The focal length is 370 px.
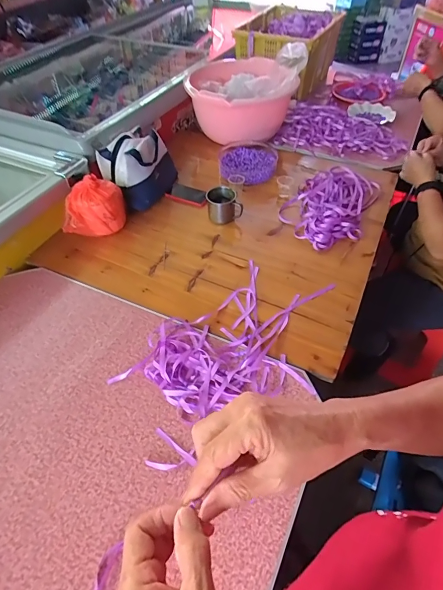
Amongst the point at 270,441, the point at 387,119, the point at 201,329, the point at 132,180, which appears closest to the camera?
the point at 270,441

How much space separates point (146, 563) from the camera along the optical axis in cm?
24.7

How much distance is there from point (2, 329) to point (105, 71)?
5.148 feet

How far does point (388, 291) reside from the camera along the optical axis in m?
1.07

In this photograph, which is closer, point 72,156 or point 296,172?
point 72,156

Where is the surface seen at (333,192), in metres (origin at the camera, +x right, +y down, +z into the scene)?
(0.331, -0.303, 1.077)

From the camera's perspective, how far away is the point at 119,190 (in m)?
1.01

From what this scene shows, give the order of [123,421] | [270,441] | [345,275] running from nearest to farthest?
[270,441] < [123,421] < [345,275]

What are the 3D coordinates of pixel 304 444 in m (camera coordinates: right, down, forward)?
(0.062, 0.111, 0.271)

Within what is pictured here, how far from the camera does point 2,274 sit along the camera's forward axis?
0.92 metres

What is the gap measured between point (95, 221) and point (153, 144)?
0.31m

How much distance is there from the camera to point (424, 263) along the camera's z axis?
1.04 meters

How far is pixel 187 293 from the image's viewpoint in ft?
2.90

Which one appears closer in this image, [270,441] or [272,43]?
[270,441]

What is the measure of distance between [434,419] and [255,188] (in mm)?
932

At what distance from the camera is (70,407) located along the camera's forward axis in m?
0.69

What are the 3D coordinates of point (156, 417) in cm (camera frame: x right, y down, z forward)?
(-12.3, 22.9, 68.4)

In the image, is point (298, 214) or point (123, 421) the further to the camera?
point (298, 214)

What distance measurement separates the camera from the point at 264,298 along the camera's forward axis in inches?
33.88

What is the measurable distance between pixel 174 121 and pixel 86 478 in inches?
50.39

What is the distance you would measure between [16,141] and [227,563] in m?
1.25

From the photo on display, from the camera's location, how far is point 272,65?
1.34 metres

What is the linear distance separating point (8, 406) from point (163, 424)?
0.993 feet
